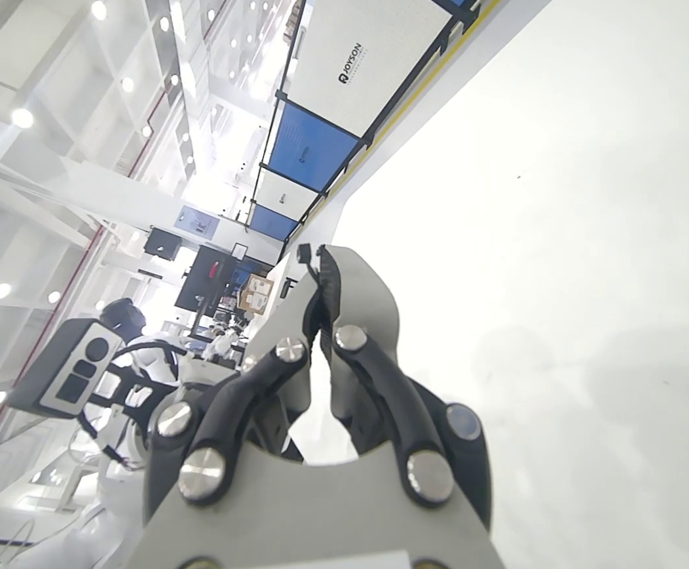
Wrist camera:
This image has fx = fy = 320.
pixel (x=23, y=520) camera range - 5.13 meters
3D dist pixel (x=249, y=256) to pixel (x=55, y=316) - 4.68 meters
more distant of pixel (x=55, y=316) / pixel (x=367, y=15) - pixel (x=55, y=316)
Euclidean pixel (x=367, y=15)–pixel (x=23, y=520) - 9.13 meters
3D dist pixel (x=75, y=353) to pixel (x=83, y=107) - 6.91 meters
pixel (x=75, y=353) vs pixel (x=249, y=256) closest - pixel (x=75, y=353)
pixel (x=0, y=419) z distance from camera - 5.59 meters
